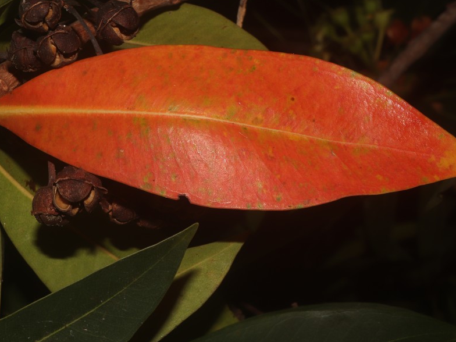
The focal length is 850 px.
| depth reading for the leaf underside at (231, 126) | 14.4 centimeters |
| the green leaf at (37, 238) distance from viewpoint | 17.4 centimeters |
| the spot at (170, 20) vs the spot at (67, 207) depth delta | 2.6 centimeters |
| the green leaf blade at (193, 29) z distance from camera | 18.0 centimeters |
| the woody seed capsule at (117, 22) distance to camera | 16.0 centimeters |
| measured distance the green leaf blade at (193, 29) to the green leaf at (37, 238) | 5.4 centimeters |
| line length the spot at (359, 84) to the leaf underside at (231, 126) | 2.2 centimeters |
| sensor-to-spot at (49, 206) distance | 15.7 centimeters |
